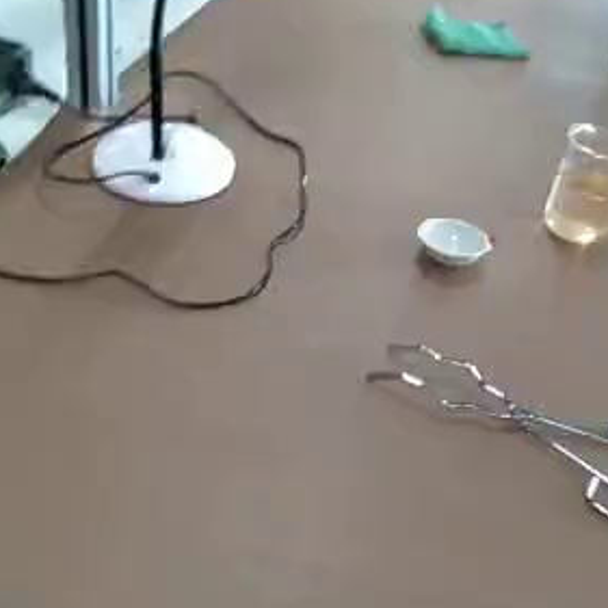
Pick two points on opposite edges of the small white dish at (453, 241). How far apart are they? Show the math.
Physical size ≈ 6.7 cm
Edge pixels: (423, 243), (492, 243)
Size in the image = 492 - 423 = 69 px
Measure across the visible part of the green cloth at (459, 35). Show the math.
Physical size ≈ 16.3 cm
Edge pixels: (422, 25), (528, 54)
Size in the image = sqrt((528 - 422)^2 + (54 - 25)^2) = 110 px
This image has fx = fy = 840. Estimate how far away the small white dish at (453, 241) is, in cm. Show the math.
Distance from the camera = focal length * physical size / size in the image = 840 * 6.7 / 69 = 81.6 cm
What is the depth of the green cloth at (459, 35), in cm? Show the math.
Distance from the camera = focal length * physical size / size in the image = 840 * 16.3 / 110 = 124.5 cm
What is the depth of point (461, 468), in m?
0.595
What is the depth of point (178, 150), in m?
0.834
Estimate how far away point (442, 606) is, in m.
0.508
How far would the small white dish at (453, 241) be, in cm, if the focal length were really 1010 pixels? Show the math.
Distance from the camera = focal length * physical size / size in the image = 1010 * 6.7 / 69 = 98.1 cm
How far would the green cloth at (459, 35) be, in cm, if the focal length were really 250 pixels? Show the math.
Distance from the camera = focal length * physical size / size in the image = 250 * 16.3 / 110 = 37.0 cm
